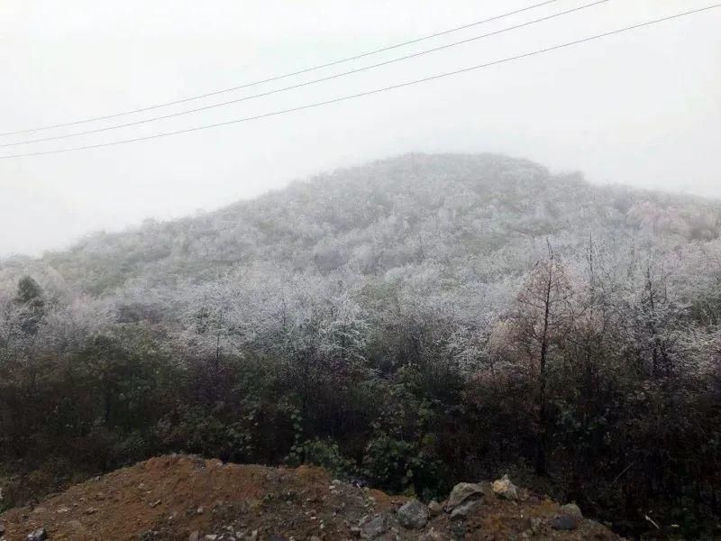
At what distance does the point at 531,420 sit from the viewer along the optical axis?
911 centimetres

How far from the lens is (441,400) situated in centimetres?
1141

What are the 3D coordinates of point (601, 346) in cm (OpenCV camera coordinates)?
(560, 177, 991)

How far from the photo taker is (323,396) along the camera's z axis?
11312 mm

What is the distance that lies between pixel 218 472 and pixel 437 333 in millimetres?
8238

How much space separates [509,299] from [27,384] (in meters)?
14.4

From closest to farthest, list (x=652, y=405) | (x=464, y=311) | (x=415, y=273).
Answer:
(x=652, y=405), (x=464, y=311), (x=415, y=273)

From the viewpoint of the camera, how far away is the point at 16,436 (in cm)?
1025

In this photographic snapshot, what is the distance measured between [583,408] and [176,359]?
10.8 meters

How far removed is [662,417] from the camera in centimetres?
812

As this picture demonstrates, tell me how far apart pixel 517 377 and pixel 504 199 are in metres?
35.7

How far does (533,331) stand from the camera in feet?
30.6

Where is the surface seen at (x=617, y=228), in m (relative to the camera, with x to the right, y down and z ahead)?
(20.05, -3.27, 33.22)

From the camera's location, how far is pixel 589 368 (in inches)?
377

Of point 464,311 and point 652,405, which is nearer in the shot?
point 652,405

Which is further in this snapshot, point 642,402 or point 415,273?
point 415,273

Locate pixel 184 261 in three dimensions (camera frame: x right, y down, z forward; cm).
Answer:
(-1315, -71, 3183)

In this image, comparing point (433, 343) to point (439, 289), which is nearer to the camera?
point (433, 343)

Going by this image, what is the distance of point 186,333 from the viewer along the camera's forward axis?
13594 millimetres

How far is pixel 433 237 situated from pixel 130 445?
2843 cm

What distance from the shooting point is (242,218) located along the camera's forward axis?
41094 mm

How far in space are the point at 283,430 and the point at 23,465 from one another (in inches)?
224

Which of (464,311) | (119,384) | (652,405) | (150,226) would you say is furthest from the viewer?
(150,226)
